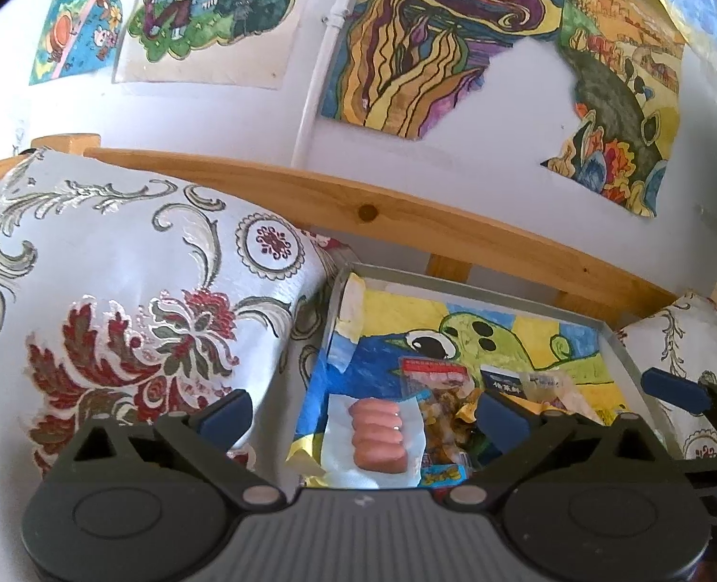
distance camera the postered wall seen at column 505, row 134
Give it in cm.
39.2 centimetres.
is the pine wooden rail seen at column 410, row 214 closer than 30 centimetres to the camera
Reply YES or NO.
NO.
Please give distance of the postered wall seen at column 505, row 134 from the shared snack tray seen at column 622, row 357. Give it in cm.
31.9 centimetres.
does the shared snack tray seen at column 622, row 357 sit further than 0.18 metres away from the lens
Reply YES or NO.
YES.
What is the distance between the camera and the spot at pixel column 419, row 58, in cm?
35.6 centimetres.
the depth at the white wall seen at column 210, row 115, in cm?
38.3 centimetres.
